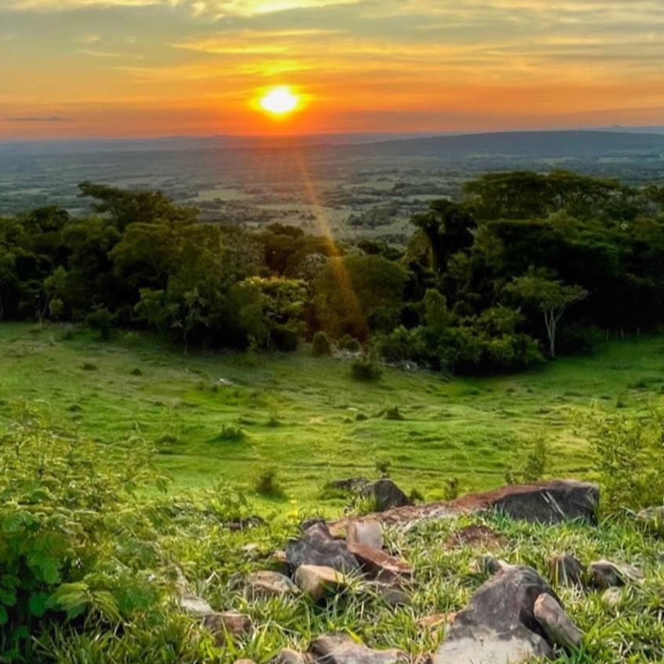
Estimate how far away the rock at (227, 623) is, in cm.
499.6
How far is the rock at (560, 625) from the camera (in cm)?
457.4
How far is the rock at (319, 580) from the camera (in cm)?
552.0
